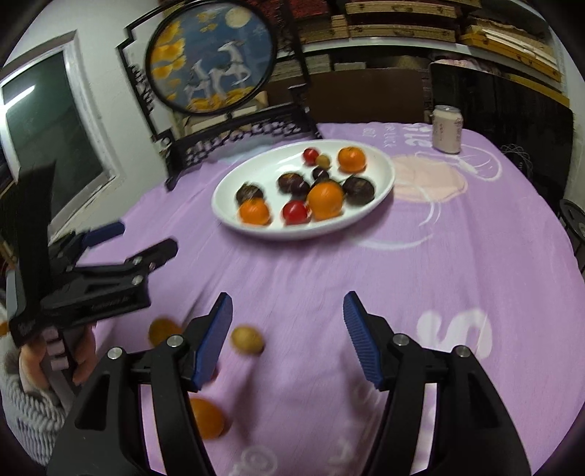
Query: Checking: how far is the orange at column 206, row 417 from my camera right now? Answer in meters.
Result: Maybe 0.107 meters.
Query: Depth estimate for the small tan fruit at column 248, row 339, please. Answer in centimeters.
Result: About 15.7 centimeters from the camera.
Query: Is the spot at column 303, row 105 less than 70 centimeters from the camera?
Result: Yes
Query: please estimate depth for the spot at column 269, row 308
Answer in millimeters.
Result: That's 195 millimeters.
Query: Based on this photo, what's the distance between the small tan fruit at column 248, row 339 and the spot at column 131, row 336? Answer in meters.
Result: ~0.158 meters
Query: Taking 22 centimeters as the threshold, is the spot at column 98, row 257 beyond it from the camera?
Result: Yes
